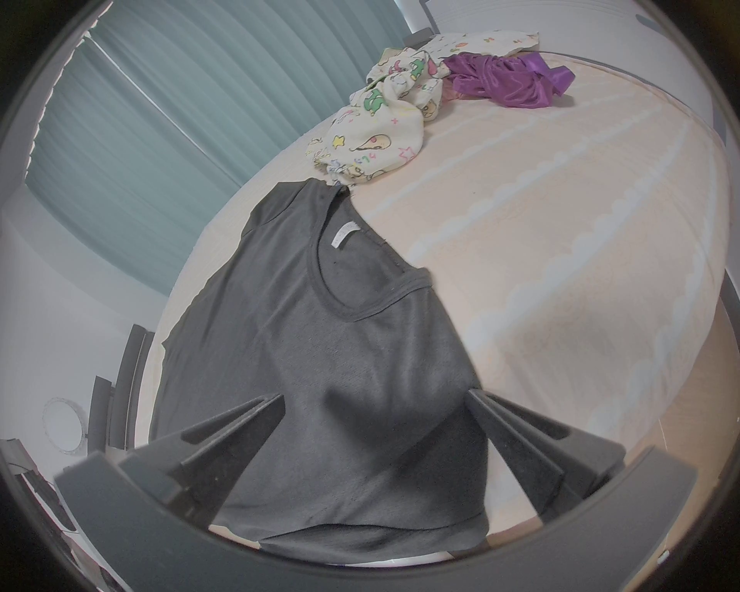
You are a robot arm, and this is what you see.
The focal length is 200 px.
The distance from the camera to the point at [292, 266] is 20.5cm.
For the point at [360, 213] versus the point at [237, 174], the deeper object is the point at [237, 174].
The straight-line distance between the point at [264, 217] and the point at [292, 266] is 18.4cm.
